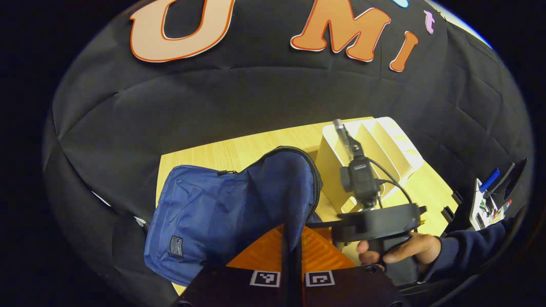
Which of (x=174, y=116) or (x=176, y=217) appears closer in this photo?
(x=176, y=217)

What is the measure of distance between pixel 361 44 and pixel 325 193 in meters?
0.603

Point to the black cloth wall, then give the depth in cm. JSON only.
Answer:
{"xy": [174, 100], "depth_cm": 40.9}

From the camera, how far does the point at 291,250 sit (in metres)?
0.091

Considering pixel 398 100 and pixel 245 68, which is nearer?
pixel 245 68

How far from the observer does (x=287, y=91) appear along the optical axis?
20.71 inches

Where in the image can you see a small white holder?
(484,209)

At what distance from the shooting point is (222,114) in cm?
52.7

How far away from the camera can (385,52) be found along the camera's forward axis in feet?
1.391

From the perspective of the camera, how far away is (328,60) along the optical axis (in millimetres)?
441

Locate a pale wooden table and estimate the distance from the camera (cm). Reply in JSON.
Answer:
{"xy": [200, 156], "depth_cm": 58.2}

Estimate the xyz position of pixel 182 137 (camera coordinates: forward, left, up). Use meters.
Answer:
(0.544, 0.336, 0.070)

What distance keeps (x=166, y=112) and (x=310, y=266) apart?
21.87 inches

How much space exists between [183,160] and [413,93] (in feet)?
4.338

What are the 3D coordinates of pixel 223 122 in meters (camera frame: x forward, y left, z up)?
(0.556, 0.177, 0.126)

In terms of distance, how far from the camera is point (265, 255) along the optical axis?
0.279ft

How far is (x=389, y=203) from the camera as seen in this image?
0.443m

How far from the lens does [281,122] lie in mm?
653

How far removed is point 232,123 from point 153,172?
1.355 ft

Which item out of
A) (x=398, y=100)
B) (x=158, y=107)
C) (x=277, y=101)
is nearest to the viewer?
(x=158, y=107)
